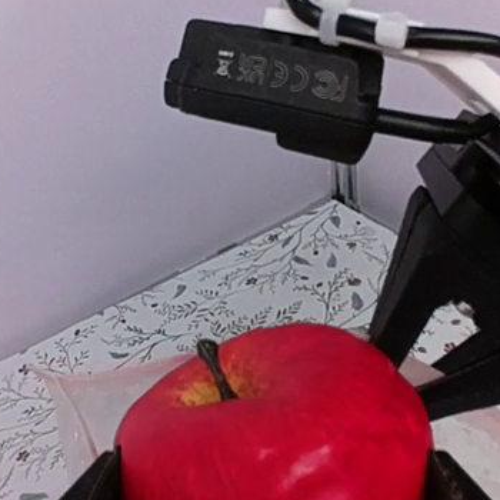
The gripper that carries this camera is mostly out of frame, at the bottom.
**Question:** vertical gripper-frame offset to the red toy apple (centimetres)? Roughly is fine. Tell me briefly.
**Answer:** The red toy apple is 2 cm up.

